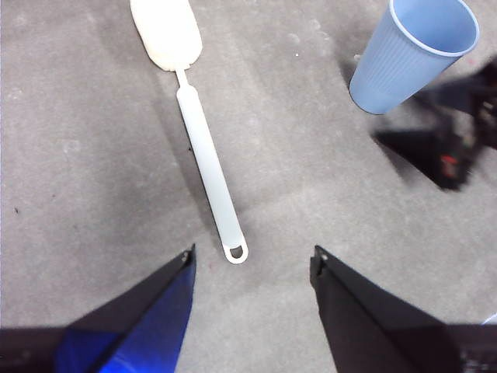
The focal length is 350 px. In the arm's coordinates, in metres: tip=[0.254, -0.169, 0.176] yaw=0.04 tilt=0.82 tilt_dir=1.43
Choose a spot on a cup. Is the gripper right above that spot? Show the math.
Cup: pixel (411, 54)
Spot straight below the gripper: (217, 309)
Offset right in the picture ≈ 0.137 m
Offset up in the picture ≈ 0.181 m
Picture right, in the arm's axes = (cos(yaw), sin(yaw)) = (cos(0.04), sin(0.04)) = (0.999, 0.040)
Picture up, in the arm's axes = (-sin(yaw), cos(yaw)) = (-0.040, 0.999)
Move = offset right × picture right + offset up × picture up = 0.137 × (0.999, 0.040) + 0.181 × (-0.040, 0.999) = (0.130, 0.186) m
Target = tip + move = (0.254, -0.169) + (0.130, 0.186) = (0.384, 0.017) m
Length of the move = √(0.130² + 0.186²) = 0.227 m
Lined up (within 0.02 m)? 0.227 ≥ 0.02, so no
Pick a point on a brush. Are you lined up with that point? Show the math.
Brush: pixel (203, 148)
Spot straight below the gripper: (217, 309)
Offset right in the picture ≈ -0.019 m
Offset up in the picture ≈ 0.130 m
Picture right, in the arm's axes = (cos(yaw), sin(yaw)) = (cos(0.04), sin(0.04)) = (0.999, 0.040)
Picture up, in the arm's axes = (-sin(yaw), cos(yaw)) = (-0.040, 0.999)
Move = offset right × picture right + offset up × picture up = -0.019 × (0.999, 0.040) + 0.130 × (-0.040, 0.999) = (-0.024, 0.129) m
Target = tip + move = (0.254, -0.169) + (-0.024, 0.129) = (0.230, -0.040) m
Length of the move = √((-0.024)² + 0.129²) = 0.131 m
Lined up (within 0.02 m)? 0.131 ≥ 0.02, so no
